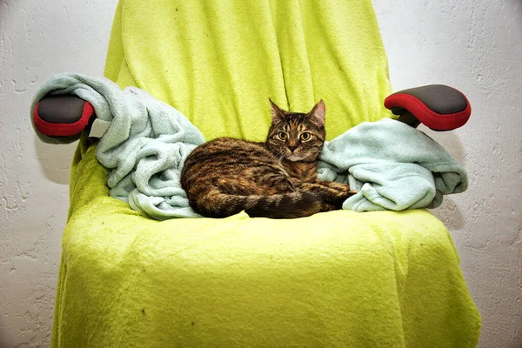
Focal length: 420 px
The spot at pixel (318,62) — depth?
38.0 inches.

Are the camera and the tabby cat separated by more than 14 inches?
Yes.

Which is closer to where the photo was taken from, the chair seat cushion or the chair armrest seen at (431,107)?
The chair seat cushion.

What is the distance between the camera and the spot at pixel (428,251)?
22.6 inches.

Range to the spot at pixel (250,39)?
38.4 inches.

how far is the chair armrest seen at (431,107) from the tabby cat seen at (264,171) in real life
12.3 inches.

